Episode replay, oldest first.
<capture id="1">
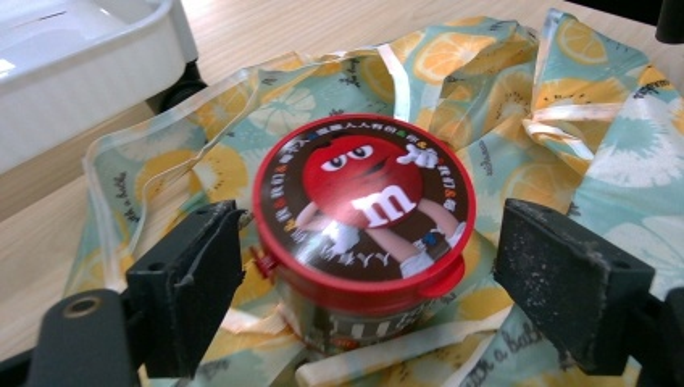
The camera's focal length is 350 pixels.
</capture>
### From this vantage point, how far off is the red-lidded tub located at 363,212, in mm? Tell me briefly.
Somewhere near 97 mm.

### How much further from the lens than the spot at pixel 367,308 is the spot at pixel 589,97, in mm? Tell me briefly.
66 mm, approximately.

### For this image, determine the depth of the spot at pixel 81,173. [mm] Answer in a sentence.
I'd estimate 204 mm.

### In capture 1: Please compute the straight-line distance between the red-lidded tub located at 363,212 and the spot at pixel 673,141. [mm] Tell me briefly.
Straight line: 104 mm.

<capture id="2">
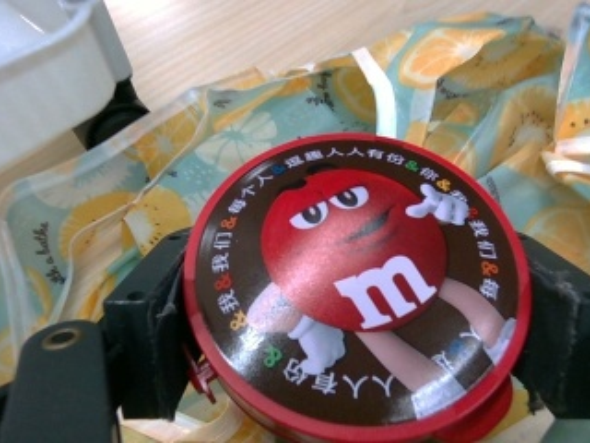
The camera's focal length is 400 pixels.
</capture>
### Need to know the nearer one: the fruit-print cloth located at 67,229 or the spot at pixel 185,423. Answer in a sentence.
The spot at pixel 185,423 is the nearer one.

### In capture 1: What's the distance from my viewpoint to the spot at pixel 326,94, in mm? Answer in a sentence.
I'd estimate 208 mm.

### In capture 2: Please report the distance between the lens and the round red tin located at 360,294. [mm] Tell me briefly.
Around 74 mm.

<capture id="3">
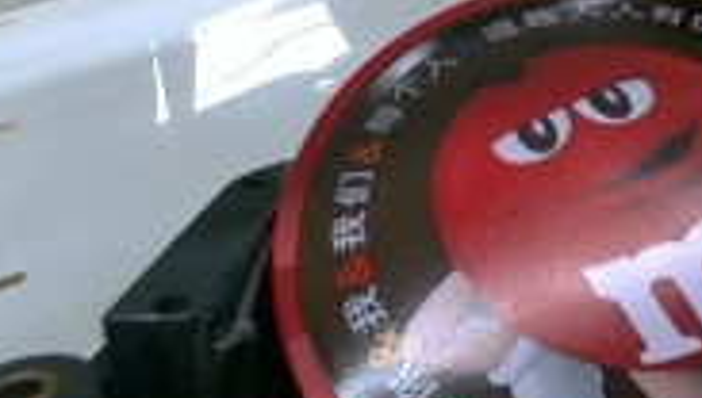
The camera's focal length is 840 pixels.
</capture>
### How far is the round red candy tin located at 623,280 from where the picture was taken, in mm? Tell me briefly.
73 mm, roughly.

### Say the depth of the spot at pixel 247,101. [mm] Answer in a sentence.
Its depth is about 291 mm.

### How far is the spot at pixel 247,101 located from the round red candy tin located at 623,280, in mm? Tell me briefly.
Somewhere around 230 mm.

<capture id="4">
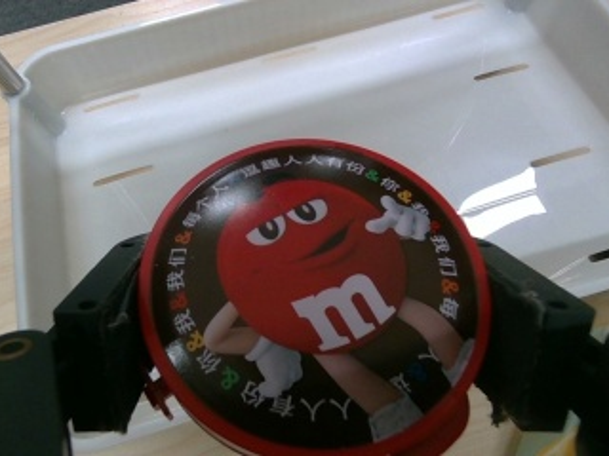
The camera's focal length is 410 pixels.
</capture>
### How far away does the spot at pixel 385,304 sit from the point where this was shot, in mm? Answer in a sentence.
It's roughly 77 mm from the lens.

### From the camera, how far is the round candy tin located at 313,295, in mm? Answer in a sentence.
The depth is 77 mm.

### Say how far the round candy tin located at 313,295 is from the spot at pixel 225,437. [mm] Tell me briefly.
Estimated: 28 mm.

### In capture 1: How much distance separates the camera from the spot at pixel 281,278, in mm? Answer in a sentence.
It's 97 mm away.

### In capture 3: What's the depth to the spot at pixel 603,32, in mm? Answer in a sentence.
I'd say 89 mm.

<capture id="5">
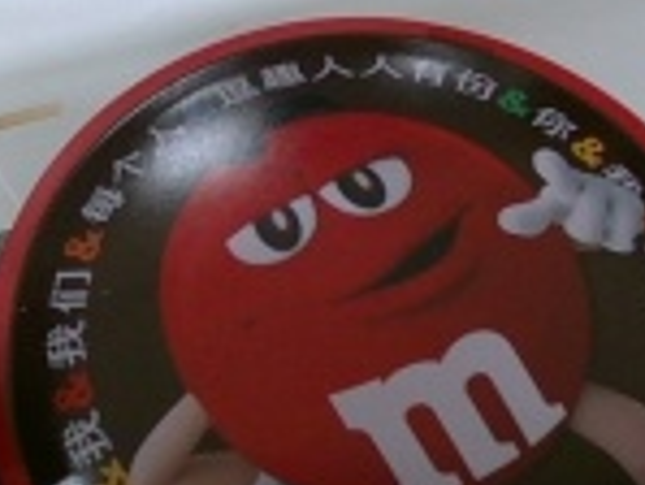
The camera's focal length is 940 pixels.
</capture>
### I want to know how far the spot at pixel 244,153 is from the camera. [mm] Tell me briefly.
Looks like 87 mm.

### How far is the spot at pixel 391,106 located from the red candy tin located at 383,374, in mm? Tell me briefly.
Straight line: 27 mm.

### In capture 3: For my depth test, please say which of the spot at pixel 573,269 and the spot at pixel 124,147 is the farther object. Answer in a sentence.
It would be the spot at pixel 124,147.

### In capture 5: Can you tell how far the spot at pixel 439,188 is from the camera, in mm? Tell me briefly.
Close to 86 mm.

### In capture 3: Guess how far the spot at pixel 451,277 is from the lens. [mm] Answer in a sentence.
I'd estimate 77 mm.

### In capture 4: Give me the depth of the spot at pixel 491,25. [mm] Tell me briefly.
Estimated at 274 mm.

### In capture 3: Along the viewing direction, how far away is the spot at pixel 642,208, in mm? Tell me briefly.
76 mm from the camera.

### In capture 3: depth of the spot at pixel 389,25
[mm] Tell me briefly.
Estimated at 300 mm.

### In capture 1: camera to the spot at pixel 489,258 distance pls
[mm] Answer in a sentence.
It's 149 mm away.

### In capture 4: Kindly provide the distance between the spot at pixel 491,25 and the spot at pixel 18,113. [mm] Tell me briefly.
Best guess: 285 mm.

